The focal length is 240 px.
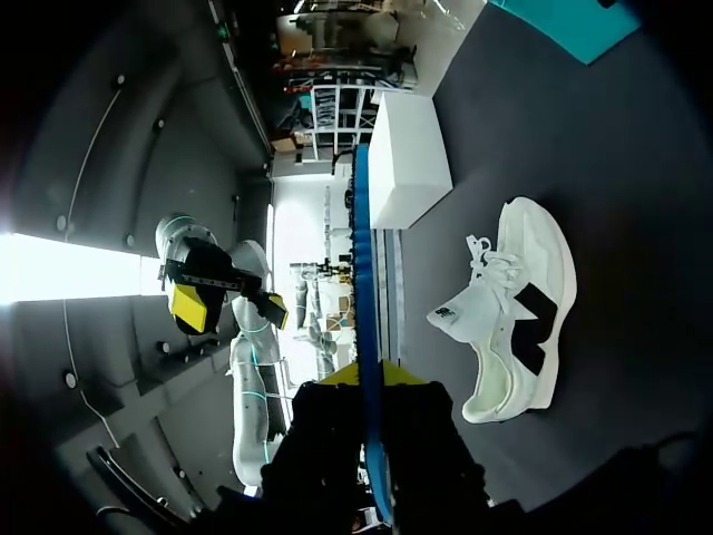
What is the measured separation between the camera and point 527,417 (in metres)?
0.25

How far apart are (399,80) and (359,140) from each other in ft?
5.83

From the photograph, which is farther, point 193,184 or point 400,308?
point 193,184

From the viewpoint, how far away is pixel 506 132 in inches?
11.12

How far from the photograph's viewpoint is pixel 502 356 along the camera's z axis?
0.21 m

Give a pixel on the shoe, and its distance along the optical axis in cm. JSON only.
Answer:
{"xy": [514, 312], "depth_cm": 21.8}

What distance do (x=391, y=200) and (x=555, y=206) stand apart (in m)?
0.39

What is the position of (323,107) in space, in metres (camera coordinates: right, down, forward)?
(-0.757, -2.559, 2.876)

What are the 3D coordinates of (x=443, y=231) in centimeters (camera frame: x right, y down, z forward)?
(17.8, -10.8, 56.2)

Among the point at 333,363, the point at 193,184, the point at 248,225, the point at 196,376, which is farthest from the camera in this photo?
the point at 248,225

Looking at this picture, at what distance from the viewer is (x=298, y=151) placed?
14.935 feet

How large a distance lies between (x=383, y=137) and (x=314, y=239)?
4196 mm

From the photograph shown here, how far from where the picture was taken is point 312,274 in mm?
1745

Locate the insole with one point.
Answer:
(365,268)

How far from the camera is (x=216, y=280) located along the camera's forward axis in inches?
9.07

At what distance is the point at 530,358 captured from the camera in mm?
207

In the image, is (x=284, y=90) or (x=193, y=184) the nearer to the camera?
(x=284, y=90)

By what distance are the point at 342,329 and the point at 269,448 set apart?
13.326 ft

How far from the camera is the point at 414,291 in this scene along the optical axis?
2.673 ft
